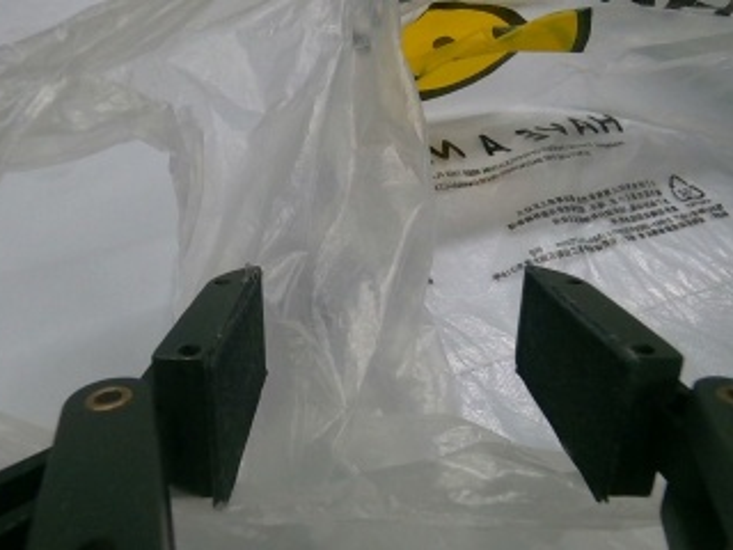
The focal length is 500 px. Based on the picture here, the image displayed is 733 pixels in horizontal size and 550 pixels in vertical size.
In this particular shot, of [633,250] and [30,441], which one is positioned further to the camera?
[633,250]

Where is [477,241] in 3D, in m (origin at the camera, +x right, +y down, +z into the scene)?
(0.045, -0.013, 0.204)

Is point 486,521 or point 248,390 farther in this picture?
point 486,521

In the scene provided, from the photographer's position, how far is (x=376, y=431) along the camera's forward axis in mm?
141

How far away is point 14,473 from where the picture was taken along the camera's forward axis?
0.198 ft

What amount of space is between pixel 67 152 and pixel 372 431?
7.39 inches

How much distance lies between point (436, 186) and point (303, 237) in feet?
0.23

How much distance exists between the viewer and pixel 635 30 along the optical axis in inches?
8.52

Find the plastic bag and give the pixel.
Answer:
[349, 230]

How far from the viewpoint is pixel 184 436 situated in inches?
2.76

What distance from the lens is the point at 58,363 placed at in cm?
15.5

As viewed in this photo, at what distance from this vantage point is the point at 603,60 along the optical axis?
8.95 inches

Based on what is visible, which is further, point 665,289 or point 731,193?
point 731,193

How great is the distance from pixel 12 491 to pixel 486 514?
0.10m

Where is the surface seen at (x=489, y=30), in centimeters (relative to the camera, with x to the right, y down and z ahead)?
(5.2, -10.4, 21.4)

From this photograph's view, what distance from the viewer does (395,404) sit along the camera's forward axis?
15.2cm

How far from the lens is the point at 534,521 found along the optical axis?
0.12 m

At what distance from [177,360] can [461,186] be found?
177 millimetres
